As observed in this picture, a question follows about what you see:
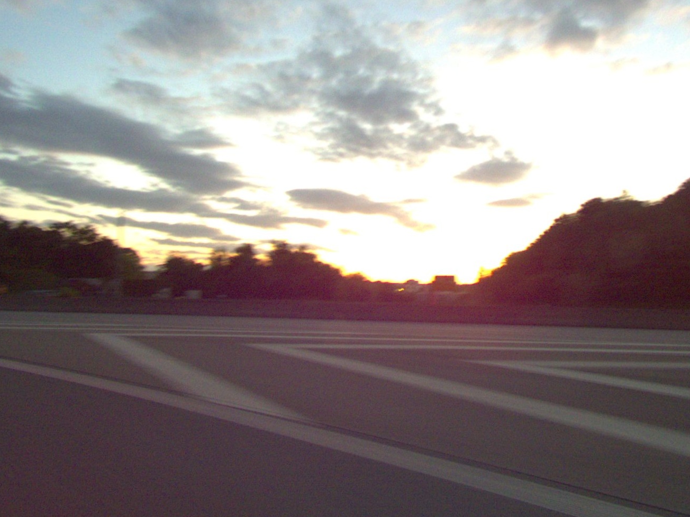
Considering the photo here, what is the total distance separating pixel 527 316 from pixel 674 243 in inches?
1437

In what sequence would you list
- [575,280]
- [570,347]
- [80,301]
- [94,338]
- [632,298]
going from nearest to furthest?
[570,347] < [94,338] < [80,301] < [632,298] < [575,280]

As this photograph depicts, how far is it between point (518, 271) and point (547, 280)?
964 centimetres

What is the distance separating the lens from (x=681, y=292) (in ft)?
160

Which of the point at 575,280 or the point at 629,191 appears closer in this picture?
the point at 575,280

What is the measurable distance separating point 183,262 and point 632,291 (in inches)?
2227

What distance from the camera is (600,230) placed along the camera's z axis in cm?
6246

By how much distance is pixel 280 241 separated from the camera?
77.5m

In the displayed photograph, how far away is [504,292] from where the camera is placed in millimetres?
69428

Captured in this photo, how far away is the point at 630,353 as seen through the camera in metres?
8.96

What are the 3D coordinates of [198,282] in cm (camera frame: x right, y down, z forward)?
(-2006, 322, 7414)

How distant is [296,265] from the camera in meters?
71.5

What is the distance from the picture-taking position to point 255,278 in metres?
68.1

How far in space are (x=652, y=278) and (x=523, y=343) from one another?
4765 centimetres

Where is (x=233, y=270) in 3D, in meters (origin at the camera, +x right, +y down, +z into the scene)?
(-14.98, 1.54, 72.25)

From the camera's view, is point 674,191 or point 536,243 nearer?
point 674,191

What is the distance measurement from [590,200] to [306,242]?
132 ft

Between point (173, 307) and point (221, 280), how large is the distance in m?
42.2

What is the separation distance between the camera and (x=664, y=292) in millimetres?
49572

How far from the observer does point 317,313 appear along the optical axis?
26934mm

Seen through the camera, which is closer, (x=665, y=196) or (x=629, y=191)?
(x=665, y=196)

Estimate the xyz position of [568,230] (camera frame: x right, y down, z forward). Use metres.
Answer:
(29.13, -3.51, 67.11)

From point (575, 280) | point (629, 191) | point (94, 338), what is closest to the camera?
point (94, 338)
